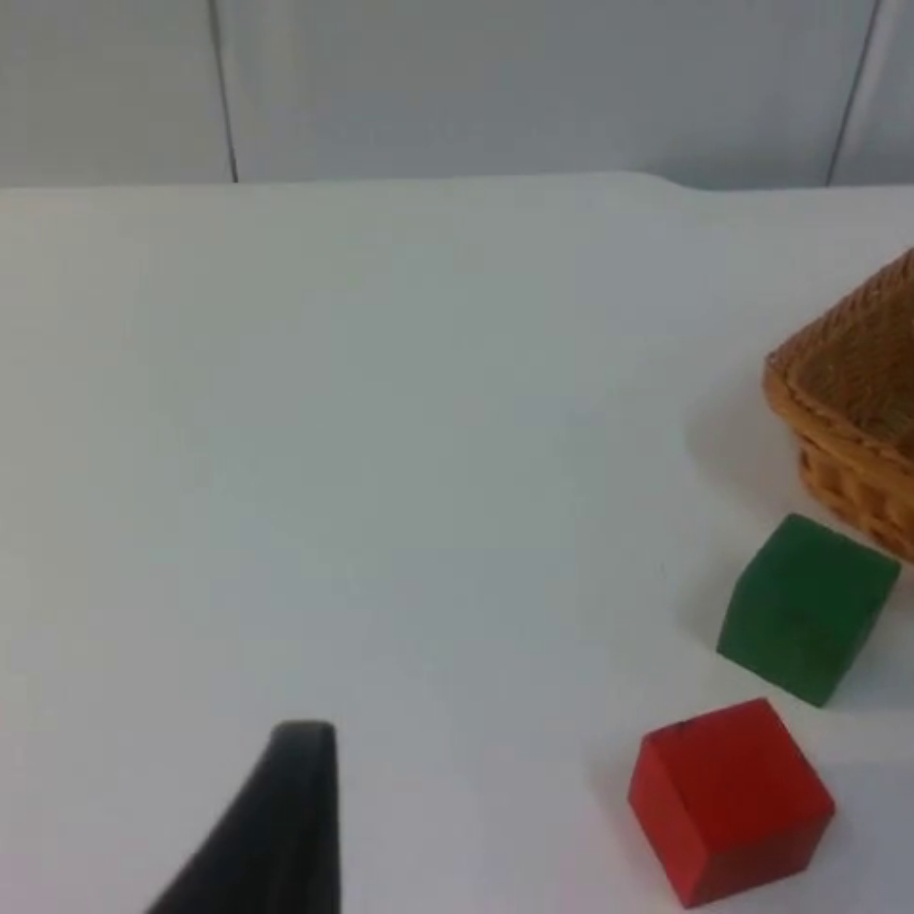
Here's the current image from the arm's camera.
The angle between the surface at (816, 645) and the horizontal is 89°.
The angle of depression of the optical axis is 44°.
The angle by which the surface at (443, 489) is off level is 0°.
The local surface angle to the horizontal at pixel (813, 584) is 2°.
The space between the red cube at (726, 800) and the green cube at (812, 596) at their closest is 4.5 centimetres.
